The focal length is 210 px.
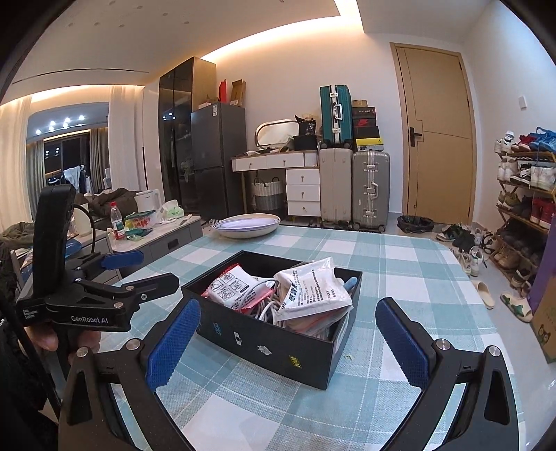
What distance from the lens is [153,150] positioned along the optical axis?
2.685 metres

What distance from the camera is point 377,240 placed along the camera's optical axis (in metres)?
0.530

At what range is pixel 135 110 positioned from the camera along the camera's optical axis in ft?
8.176

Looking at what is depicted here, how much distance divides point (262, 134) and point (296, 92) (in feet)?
2.267

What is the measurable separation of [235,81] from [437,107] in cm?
258.2

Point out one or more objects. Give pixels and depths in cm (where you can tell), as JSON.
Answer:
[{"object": "white oval dish", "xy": [247, 224]}, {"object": "larger white packet", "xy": [313, 291], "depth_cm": 20.2}, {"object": "red-edged white packet", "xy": [231, 286], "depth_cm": 22.4}, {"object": "black box", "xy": [278, 343], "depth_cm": 17.0}]

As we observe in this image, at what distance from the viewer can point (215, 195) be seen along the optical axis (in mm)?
2416

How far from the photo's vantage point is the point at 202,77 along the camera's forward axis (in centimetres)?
211.8

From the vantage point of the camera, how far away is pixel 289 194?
7.003 ft

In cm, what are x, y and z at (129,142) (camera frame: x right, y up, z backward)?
(-274.8, 169.5, -262.8)

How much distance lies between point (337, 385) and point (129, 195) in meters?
2.365

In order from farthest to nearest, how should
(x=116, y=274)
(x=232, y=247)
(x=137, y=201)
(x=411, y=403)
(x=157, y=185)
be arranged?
(x=157, y=185)
(x=137, y=201)
(x=116, y=274)
(x=232, y=247)
(x=411, y=403)

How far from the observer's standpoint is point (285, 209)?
2336 mm

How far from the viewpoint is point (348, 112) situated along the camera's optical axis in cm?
167.8

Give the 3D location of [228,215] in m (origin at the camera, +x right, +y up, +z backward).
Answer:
(-0.706, 0.293, -2.451)

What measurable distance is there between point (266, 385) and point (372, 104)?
2.533 m

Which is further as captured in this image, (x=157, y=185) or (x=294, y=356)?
(x=157, y=185)

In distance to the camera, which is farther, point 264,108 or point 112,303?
point 264,108
